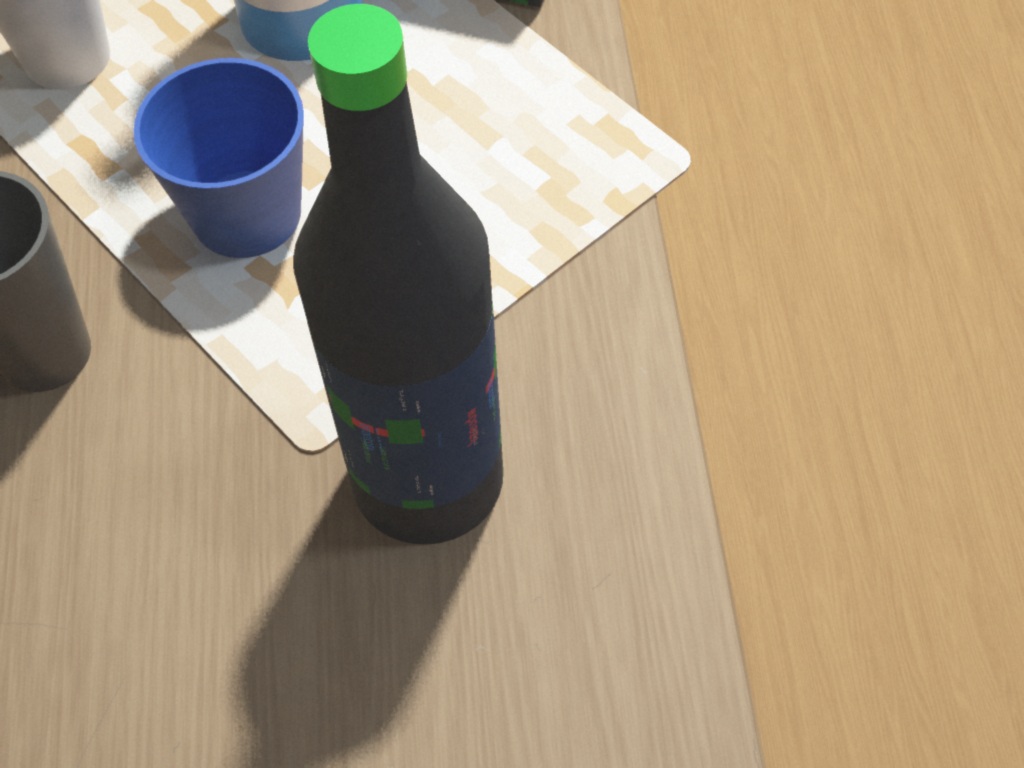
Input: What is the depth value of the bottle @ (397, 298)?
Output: 20.2 inches.
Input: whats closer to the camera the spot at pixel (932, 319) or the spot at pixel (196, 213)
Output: The spot at pixel (196, 213).
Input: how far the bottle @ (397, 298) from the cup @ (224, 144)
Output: 12.1 inches.
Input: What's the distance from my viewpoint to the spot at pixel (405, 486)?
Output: 24.8 inches.
